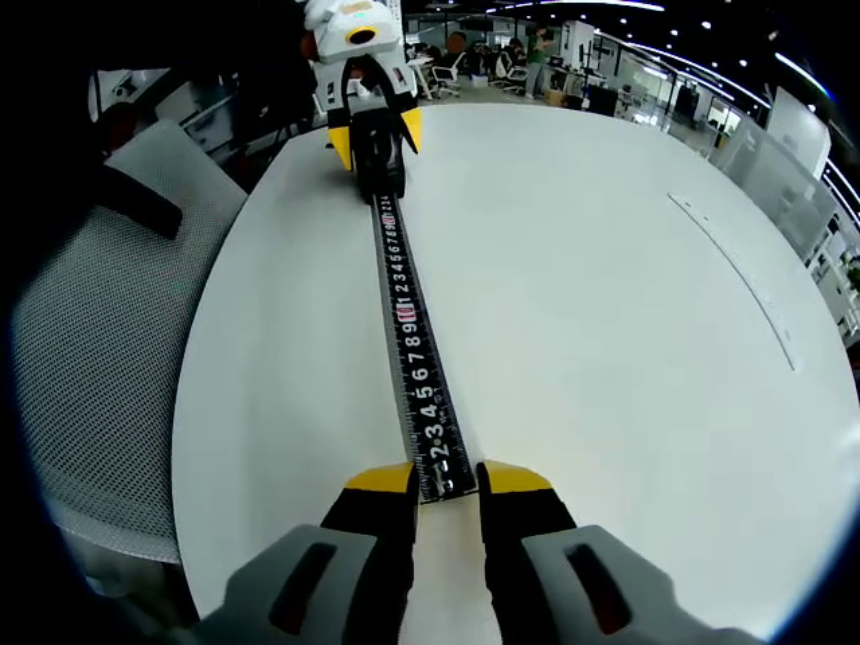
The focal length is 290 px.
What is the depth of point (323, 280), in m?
0.197
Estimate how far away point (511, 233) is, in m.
0.217
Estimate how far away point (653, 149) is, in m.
0.413
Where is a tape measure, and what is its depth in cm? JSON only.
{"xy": [427, 419], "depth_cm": 13.3}
